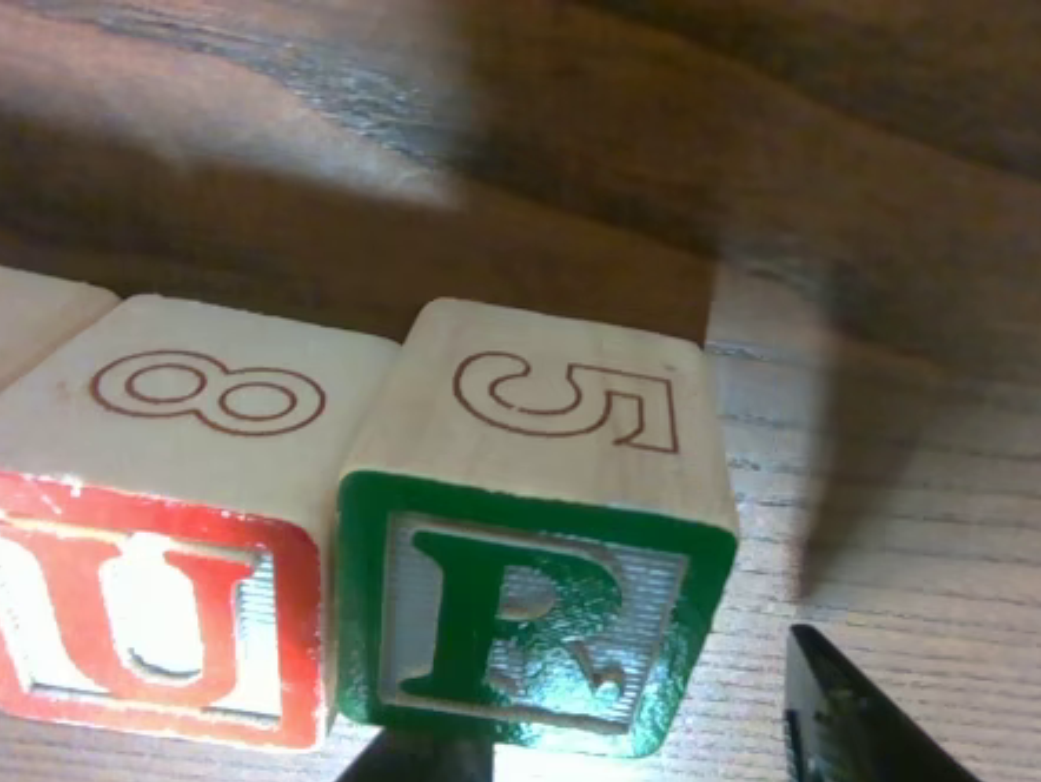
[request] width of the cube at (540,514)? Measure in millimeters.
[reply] 29 millimeters
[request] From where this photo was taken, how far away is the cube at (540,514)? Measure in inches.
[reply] 2.2 inches
